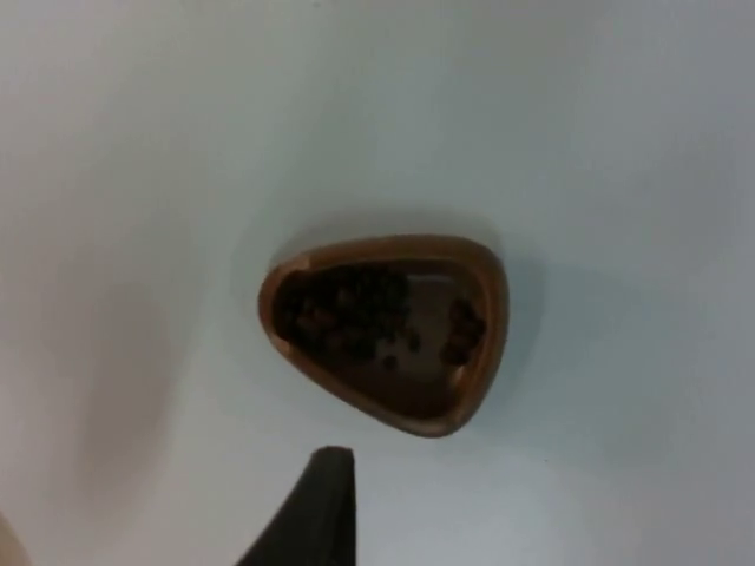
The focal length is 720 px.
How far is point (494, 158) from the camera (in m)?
0.288
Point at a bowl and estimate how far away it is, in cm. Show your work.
Pixel: (422, 395)
Edge pixels: (268, 336), (505, 336)
Size in pixels = 505 - 268 = 237 px
Actual size ≈ 9.1 cm
Distance = focal length · actual size / size in pixels = 720 · 9.1 / 237 = 27.6 cm
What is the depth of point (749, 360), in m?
0.283
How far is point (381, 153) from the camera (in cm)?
29.2
